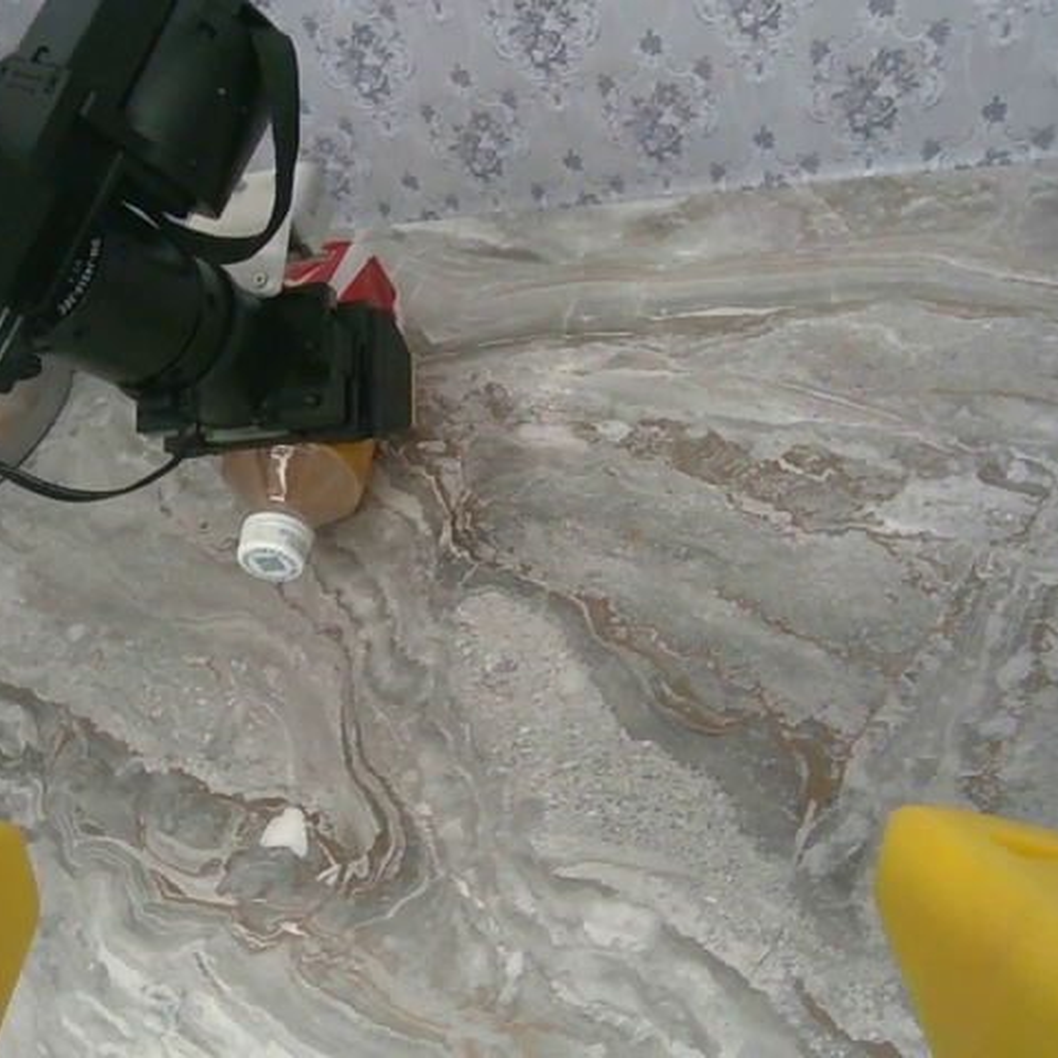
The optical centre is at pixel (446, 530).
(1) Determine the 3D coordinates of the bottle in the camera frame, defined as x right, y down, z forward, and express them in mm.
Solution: (-66, -22, 394)
